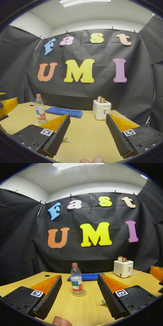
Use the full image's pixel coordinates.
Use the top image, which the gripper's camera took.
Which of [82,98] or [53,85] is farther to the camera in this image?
[53,85]

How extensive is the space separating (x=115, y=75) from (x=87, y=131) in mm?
619

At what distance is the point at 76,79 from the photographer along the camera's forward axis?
32.10 inches

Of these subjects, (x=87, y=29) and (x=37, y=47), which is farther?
(x=37, y=47)

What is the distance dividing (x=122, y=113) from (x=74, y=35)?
1394mm

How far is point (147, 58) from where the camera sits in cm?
57.3

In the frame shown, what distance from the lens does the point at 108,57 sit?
2.453 feet

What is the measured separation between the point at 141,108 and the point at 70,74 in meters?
0.94

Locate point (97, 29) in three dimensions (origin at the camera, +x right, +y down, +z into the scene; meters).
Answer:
(0.231, -0.977, 0.870)

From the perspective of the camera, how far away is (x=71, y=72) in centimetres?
84.7

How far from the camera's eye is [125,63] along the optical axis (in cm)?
65.9

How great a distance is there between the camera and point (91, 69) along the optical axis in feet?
2.57

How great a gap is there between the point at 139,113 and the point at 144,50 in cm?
92.0

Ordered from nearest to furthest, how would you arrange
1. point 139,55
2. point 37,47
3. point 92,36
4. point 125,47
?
1. point 139,55
2. point 125,47
3. point 92,36
4. point 37,47

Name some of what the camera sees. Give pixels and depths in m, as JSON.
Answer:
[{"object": "bottle", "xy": [40, 109], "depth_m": 0.361}]

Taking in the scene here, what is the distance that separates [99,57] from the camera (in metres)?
0.78

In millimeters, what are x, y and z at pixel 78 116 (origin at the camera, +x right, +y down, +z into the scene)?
(-35, 336, 548)

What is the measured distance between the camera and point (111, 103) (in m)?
0.69
